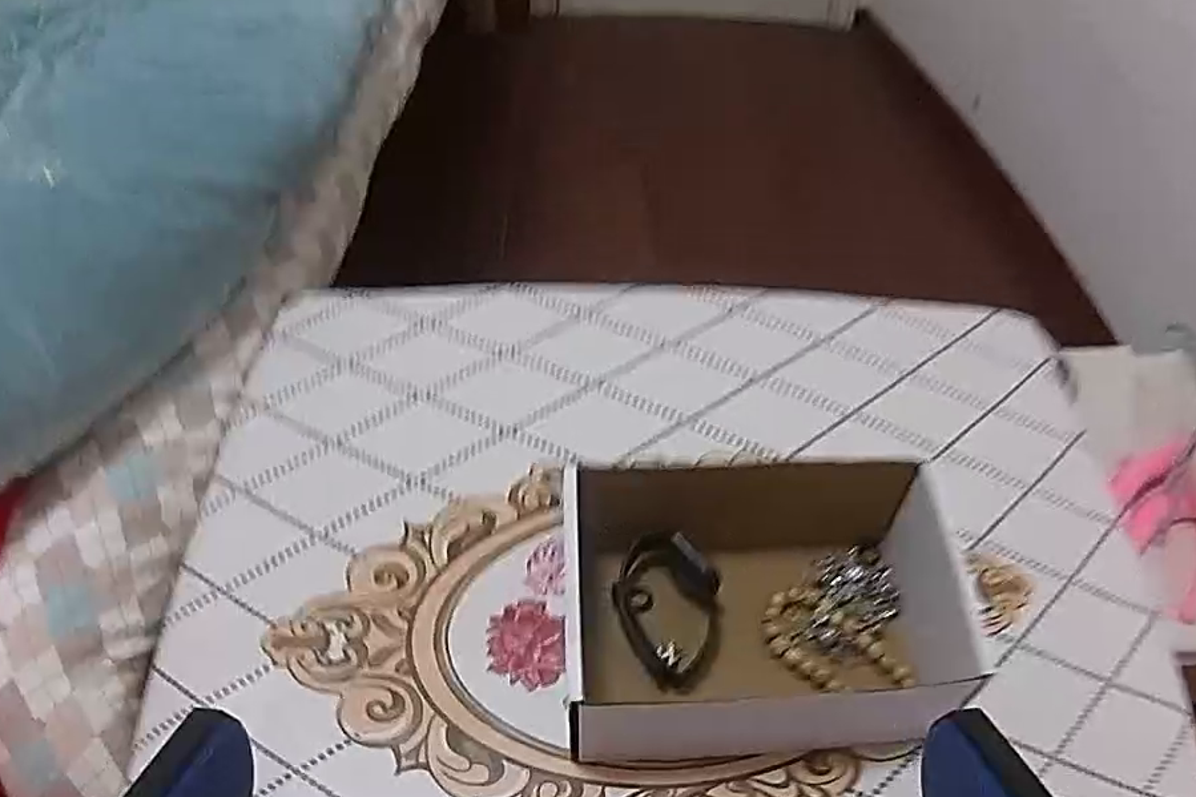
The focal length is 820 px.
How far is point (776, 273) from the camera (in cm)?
130.0
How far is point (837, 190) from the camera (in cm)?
146.7
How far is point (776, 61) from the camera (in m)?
1.857
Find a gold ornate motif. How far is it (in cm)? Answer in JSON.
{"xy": [373, 644], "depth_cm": 39.3}
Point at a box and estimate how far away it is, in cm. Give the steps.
Pixel: (764, 524)
Edge pixels: (775, 464), (783, 755)
Size in the image = √((783 − 775)² + (755 − 464)²) = 291 px
Physical size ≈ 13.7 cm
Distance from the camera = focal length × physical size ÷ size in the image = 820 × 13.7 ÷ 291 = 38.6 cm
